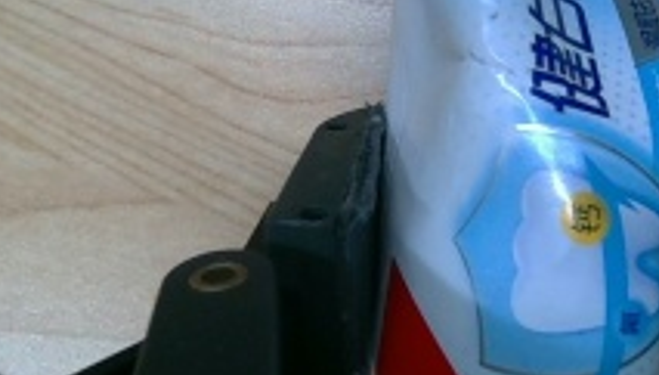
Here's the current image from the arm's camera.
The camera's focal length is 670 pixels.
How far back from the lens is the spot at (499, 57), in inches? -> 2.6
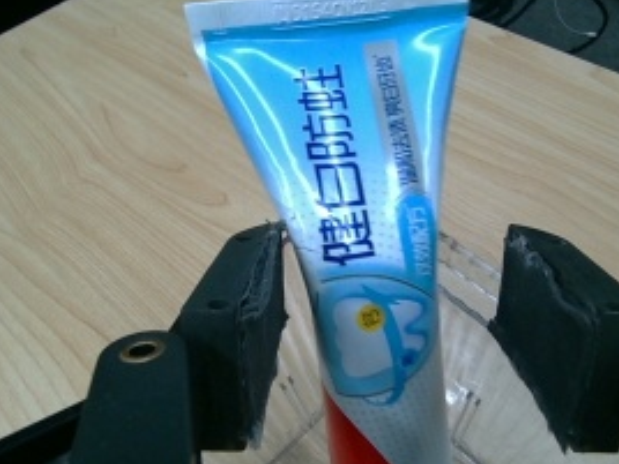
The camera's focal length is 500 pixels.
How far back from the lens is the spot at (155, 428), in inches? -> 2.2
